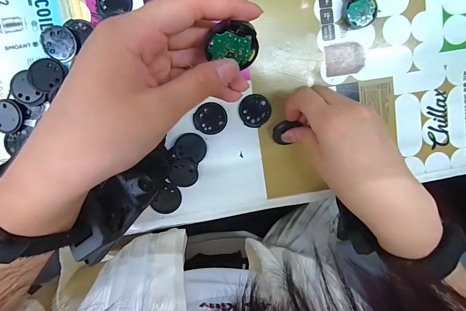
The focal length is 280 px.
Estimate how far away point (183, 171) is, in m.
0.254
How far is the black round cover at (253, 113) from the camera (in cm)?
25.7
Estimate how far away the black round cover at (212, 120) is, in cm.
25.5
